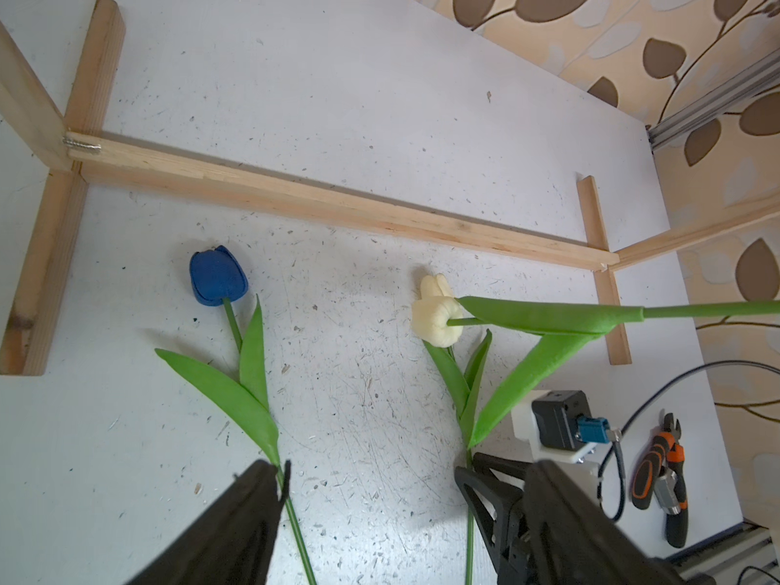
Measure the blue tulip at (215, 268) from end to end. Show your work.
Real span ~ 3.7 cm
Edge pixels: (210, 249), (224, 298)
Span in pixels = sqrt((224 - 210)**2 + (298 - 249)**2) = 51 px
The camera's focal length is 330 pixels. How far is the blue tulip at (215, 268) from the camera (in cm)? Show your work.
Distance = focal length * real span / span in pixels = 330 * 3.7 / 51 = 23.9 cm
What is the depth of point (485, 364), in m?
0.36
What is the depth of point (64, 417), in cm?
20.9
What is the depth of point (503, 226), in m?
0.43
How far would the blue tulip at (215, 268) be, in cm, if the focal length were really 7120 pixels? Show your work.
Distance = focal length * real span / span in pixels = 7120 * 3.7 / 51 = 516.5 cm
